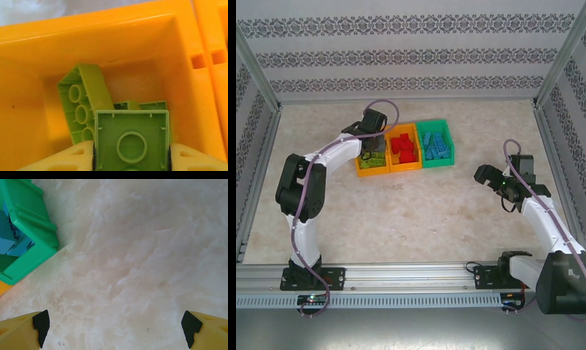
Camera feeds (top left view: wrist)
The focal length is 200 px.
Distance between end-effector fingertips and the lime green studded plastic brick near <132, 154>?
13mm in a straight line.

